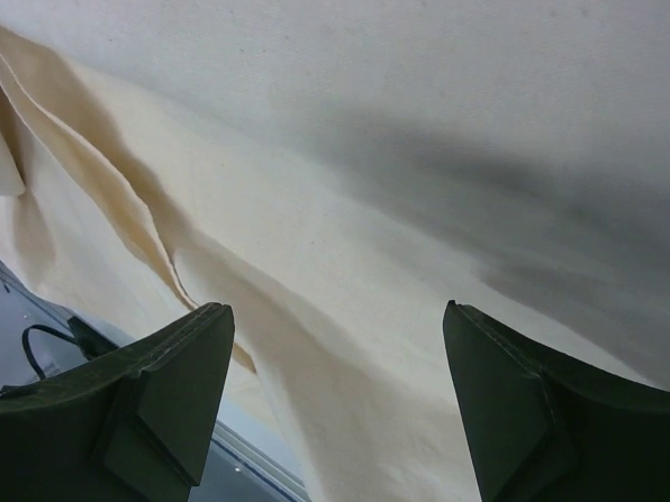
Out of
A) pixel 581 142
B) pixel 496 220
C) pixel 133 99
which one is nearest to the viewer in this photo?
pixel 581 142

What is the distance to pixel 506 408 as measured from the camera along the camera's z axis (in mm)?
98

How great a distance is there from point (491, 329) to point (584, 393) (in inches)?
1.64

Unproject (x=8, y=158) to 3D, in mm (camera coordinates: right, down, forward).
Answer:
(-279, -79, 377)

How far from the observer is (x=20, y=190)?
39.7 centimetres

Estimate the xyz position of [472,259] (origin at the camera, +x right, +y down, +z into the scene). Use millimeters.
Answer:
(56, 4, 180)

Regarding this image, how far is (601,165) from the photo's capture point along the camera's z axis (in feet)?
0.44

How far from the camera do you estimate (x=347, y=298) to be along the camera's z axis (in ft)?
0.78

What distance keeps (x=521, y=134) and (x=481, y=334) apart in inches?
2.77

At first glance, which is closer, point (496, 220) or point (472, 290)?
point (496, 220)

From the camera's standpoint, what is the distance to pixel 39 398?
0.07 metres

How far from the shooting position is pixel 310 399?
0.28 metres

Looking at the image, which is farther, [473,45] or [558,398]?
[473,45]

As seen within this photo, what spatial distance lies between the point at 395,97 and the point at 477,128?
0.106 feet

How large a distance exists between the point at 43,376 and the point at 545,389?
33.81 inches

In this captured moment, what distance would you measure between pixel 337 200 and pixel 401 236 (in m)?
0.03

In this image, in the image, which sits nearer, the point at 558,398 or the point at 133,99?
the point at 558,398

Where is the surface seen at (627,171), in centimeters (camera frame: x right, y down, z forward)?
(8.9, -2.4, 13.2)

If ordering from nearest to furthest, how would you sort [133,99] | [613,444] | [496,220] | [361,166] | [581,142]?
1. [613,444]
2. [581,142]
3. [496,220]
4. [361,166]
5. [133,99]

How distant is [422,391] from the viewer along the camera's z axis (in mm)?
245

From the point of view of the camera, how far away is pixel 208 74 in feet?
0.67

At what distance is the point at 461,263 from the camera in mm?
184

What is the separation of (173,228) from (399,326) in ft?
0.55
